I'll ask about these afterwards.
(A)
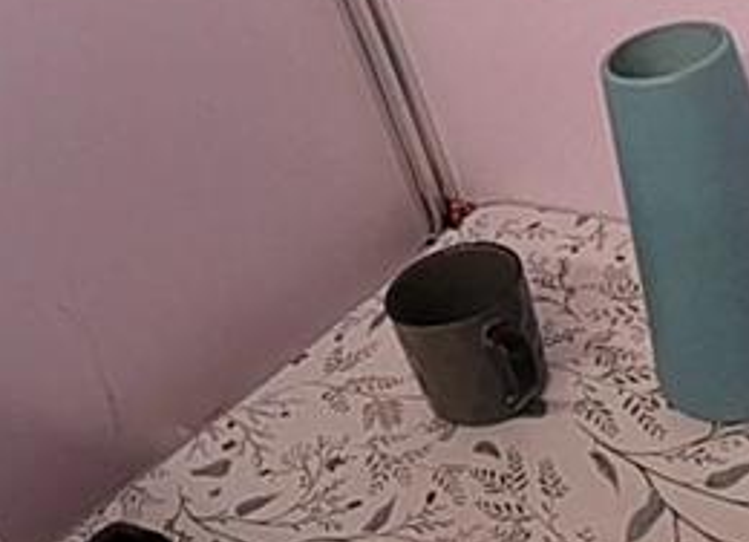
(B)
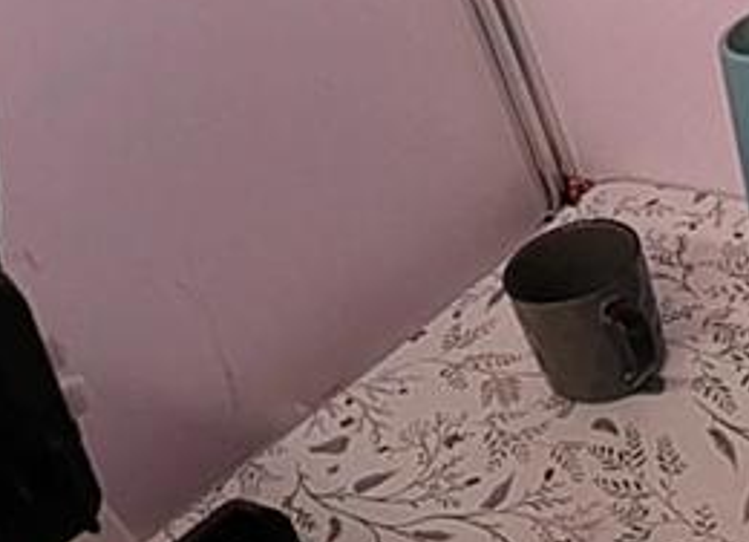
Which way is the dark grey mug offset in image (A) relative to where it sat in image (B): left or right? Left
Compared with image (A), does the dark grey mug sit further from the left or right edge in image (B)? Left
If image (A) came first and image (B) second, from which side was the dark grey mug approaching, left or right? Left
